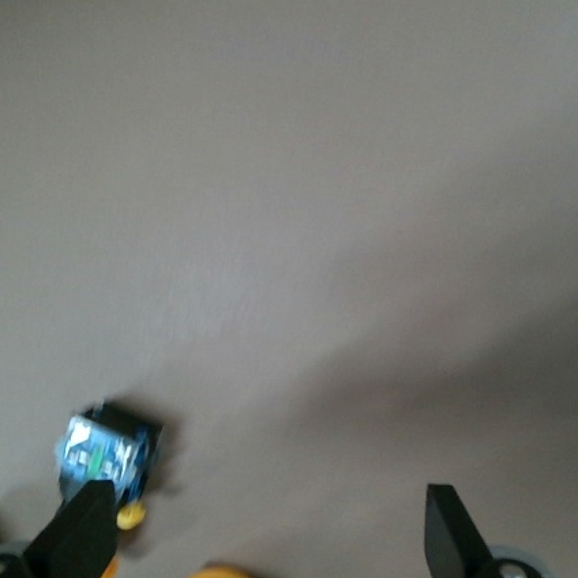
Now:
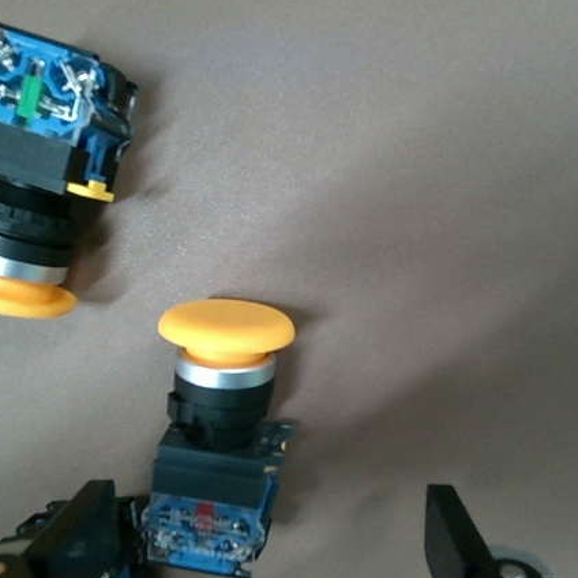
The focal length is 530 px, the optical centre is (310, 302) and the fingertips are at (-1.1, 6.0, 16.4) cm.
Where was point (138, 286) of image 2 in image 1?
[162, 552]
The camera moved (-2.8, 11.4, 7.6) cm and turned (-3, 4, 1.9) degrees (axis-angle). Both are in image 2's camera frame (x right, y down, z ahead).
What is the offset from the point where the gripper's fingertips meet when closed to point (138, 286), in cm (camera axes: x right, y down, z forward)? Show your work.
Same point in image 1: (162, 552)
Lens distortion: small
With the camera's turn undone = (162, 552) rotated by (3, -4, -1.9) degrees = (133, 529)
Parallax in y = 529 - 286 = 243 px
Pixels from centre = 529 - 302 = 227 px
Depth = (focal length * move down - pixels from centre * move ahead) / parallax = (530 * 11.4 - 227 * 7.6) / 243 = (6042 - 1725.2) / 243 = 4316.8 / 243 = 17.8 cm
Right of the camera = (x - centre x) * depth / focal length = (138 - 310) * 17.8 / 530 = -5.8 cm
Down from the camera = (y - centre y) * depth / focal length = (286 - 302) * 17.8 / 530 = -0.5 cm
Offset = (right, down, depth) - fingertips = (-5.8, -0.5, 17.8) - (-1.1, 6.0, 16.4) = (-4.7, -6.5, 1.4) cm
Between the fingers? no
